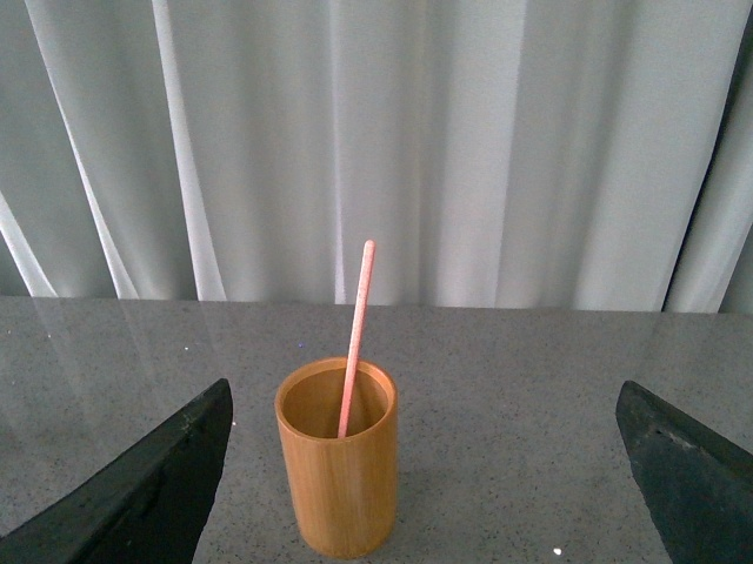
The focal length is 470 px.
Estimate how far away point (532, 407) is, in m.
0.487
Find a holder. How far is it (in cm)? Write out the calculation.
Location: (337, 470)
Endpoints: (285, 457), (395, 457)
Apparent size = 395 - 285 = 110 px
Real size ~ 7.5 cm
Distance = focal length * real size / apparent size = 470 * 7.5 / 110 = 32.0 cm
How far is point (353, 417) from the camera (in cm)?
36.3
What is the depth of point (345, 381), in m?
0.352
